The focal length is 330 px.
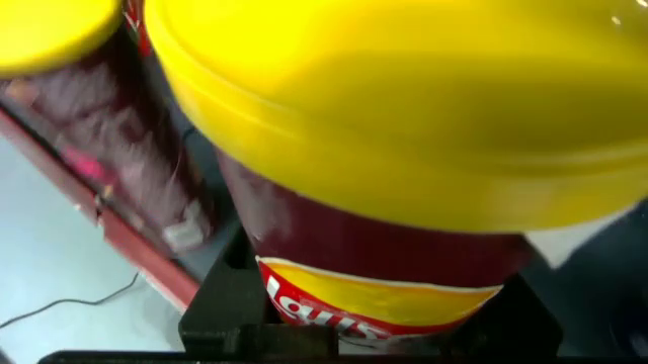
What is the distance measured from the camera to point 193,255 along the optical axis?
0.300 m

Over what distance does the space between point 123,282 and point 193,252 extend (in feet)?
3.702

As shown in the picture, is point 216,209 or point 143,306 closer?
point 216,209

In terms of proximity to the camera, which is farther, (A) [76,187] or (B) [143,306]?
(B) [143,306]

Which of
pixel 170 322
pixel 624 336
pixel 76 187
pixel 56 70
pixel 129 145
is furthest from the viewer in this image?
pixel 170 322

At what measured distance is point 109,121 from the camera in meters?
0.169

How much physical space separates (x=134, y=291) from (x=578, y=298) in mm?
1305

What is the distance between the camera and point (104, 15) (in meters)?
0.133

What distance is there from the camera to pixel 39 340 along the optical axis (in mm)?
1097

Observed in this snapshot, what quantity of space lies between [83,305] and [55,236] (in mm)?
283

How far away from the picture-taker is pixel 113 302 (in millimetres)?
1180

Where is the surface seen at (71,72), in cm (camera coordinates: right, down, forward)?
(-10.5, -4.7, 13.9)

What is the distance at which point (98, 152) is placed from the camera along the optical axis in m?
0.181

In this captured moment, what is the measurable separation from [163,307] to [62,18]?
3.990 ft

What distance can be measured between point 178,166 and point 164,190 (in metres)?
0.019

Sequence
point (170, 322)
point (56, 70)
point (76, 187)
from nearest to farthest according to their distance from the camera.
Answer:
point (56, 70), point (76, 187), point (170, 322)

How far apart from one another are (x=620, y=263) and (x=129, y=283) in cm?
135.1

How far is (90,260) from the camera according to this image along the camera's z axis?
4.080 ft

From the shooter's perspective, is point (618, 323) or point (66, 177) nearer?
point (618, 323)

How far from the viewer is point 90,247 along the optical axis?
1263 millimetres

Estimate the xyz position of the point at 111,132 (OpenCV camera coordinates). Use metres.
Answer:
(-0.111, -0.027, 0.174)

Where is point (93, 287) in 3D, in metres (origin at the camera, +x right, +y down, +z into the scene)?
(-0.834, 0.371, 1.207)

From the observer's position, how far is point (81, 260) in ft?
4.063
